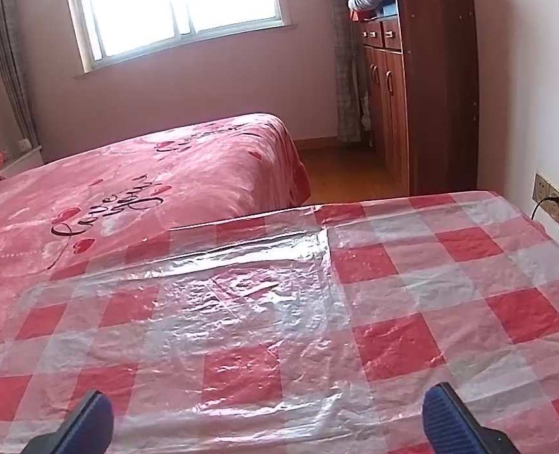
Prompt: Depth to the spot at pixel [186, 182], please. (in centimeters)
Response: Depth: 94.2 centimeters.

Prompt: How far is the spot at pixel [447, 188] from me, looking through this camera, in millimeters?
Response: Looks like 1582 millimeters.

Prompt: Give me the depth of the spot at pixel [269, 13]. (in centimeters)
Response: I'd say 235.1 centimeters.

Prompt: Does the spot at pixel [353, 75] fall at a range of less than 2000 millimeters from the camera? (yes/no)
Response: no

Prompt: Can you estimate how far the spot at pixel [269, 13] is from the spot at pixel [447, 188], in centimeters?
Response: 164.4 centimeters

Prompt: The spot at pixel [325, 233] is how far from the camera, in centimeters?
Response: Close to 42.2 centimeters.

